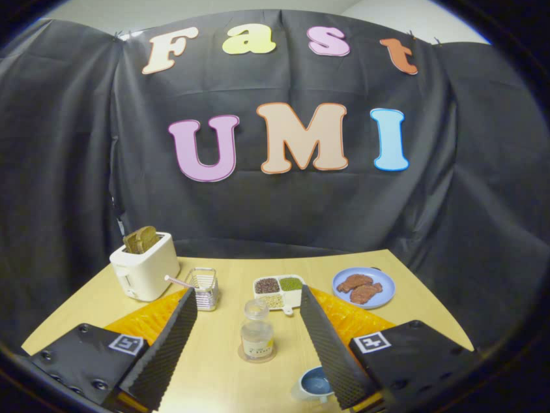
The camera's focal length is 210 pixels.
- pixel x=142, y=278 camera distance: 0.427m
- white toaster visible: yes
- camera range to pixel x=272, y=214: 0.865m
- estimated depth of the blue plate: 0.539m
